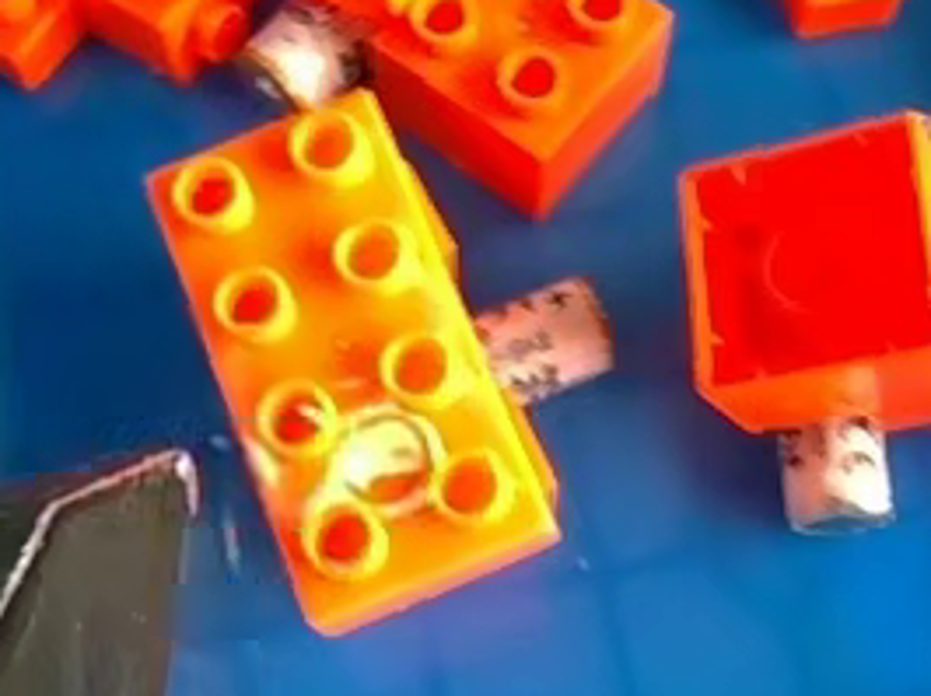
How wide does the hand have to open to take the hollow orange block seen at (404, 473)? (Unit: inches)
1.1
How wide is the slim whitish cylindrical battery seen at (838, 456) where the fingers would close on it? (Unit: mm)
13
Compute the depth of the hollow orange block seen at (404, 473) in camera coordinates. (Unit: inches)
6.2
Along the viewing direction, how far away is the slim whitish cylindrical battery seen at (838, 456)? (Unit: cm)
17.7
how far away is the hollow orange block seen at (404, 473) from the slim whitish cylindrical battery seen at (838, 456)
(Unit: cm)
5.7
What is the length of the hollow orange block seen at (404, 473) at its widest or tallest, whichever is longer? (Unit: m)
0.061
